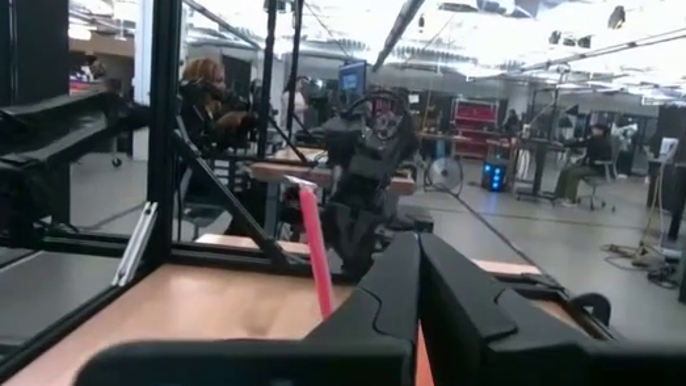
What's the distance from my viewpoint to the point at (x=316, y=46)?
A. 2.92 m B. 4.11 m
B
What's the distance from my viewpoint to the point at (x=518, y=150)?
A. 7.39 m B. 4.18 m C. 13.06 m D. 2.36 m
B
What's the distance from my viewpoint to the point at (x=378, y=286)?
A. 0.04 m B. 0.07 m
B
